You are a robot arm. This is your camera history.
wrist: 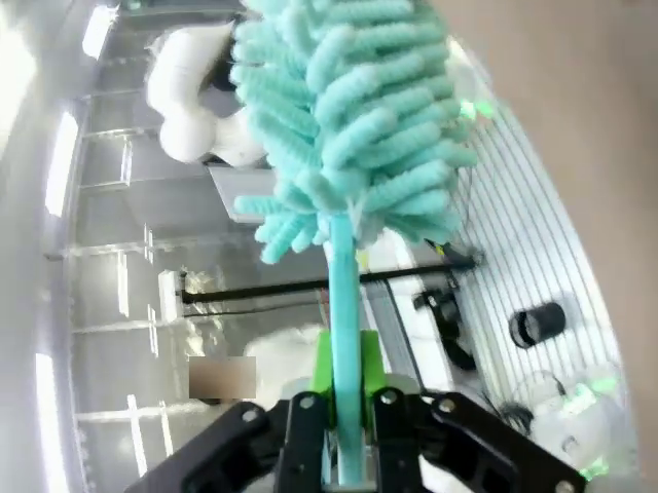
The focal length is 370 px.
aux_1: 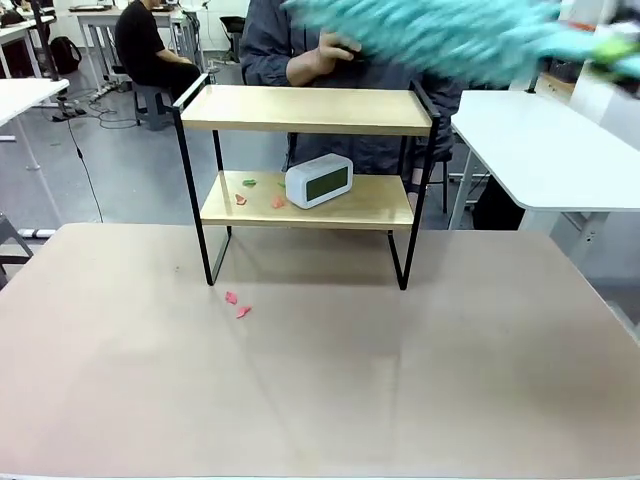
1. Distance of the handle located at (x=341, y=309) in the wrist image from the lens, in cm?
around 12.4 cm
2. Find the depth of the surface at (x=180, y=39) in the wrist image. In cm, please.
around 59.8 cm
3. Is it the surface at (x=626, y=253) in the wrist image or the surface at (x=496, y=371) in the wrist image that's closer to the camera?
the surface at (x=626, y=253) in the wrist image
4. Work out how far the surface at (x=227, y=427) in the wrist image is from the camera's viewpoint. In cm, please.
around 9.6 cm
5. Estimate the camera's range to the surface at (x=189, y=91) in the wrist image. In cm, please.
around 64.6 cm
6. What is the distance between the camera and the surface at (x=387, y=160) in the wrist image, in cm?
around 12.7 cm
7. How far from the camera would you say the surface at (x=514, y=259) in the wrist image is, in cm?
around 72.5 cm
